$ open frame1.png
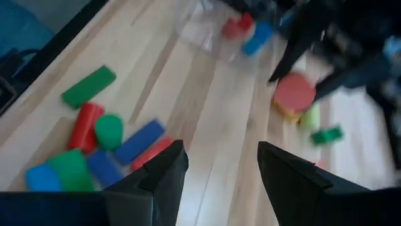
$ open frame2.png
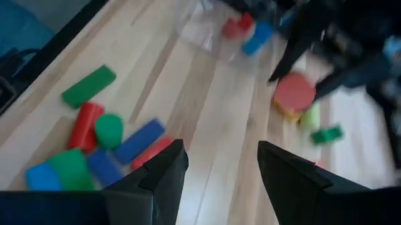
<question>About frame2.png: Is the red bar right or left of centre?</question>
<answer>left</answer>
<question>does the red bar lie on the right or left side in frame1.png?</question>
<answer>left</answer>
